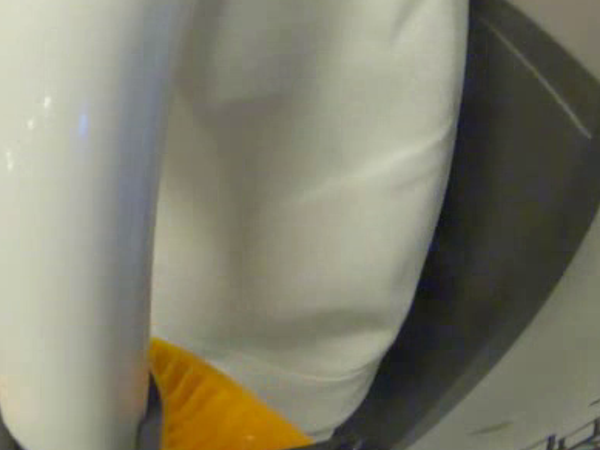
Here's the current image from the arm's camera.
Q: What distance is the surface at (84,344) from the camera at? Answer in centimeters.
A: The z-distance from the camera to the surface at (84,344) is 8.6 centimeters.
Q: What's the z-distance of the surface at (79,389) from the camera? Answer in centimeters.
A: Looking through the camera, the surface at (79,389) is about 8.9 centimeters away.
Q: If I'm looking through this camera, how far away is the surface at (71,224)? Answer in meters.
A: The camera sees the surface at (71,224) at a depth of 0.078 meters.
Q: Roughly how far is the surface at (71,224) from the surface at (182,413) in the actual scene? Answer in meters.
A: distance from the surface at (71,224) to the surface at (182,413) is roughly 0.059 meters
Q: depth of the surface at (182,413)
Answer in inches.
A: The distance from the camera to the surface at (182,413) is 4.2 inches.
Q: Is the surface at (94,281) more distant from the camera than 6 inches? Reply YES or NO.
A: NO
